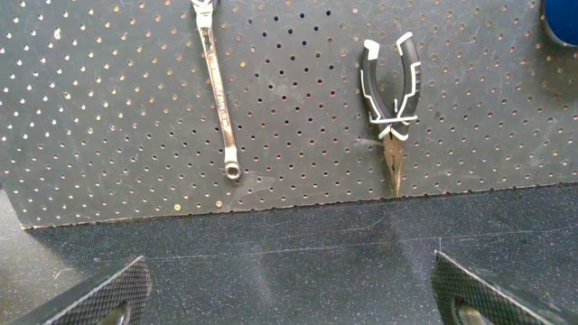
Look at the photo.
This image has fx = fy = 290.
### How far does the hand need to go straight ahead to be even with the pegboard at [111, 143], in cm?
Something like 22.5 centimeters.

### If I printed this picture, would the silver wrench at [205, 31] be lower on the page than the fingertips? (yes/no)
No.

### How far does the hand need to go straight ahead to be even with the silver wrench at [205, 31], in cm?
Something like 22.8 centimeters.

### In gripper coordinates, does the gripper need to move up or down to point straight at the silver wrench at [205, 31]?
You'd move up.

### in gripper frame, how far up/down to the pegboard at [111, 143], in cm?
It's 5.5 centimeters down.

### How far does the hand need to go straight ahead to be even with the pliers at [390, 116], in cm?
Something like 23.5 centimeters.

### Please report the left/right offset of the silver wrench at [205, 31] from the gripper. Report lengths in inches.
It's 3.5 inches left.

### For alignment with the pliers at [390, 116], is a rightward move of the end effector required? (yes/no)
Yes.

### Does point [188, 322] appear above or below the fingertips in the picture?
Point [188, 322] appears below the fingertips in the picture.

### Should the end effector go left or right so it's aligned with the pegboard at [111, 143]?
Confirmed: left.

